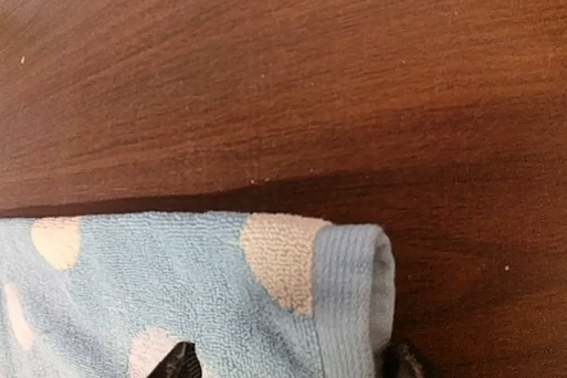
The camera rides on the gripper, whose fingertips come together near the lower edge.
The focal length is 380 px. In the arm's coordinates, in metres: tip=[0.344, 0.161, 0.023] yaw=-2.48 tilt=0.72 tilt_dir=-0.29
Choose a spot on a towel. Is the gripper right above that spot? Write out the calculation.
Towel: pixel (64, 308)
Going straight down, the gripper lands at: (299, 356)
Error right in the picture ≈ -0.125 m
Error up in the picture ≈ -0.006 m, after correcting for the viewing angle (in raw pixels, the point is above the landing spot)
Picture right, in the arm's axes = (cos(yaw), sin(yaw)) = (cos(-2.48), sin(-2.48)) = (-0.789, -0.614)
Picture up, in the arm's axes = (-sin(yaw), cos(yaw)) = (0.614, -0.789)
Move = error right × picture right + error up × picture up = -0.125 × (-0.789, -0.614) + (-0.006) × (0.614, -0.789) = (0.095, 0.081) m
Goal = tip + move = (0.344, 0.161) + (0.095, 0.081) = (0.439, 0.242) m
Distance to move = √(0.095² + 0.081²) = 0.125 m
Lined up (within 0.02 m)? 0.125 ≥ 0.02, so no
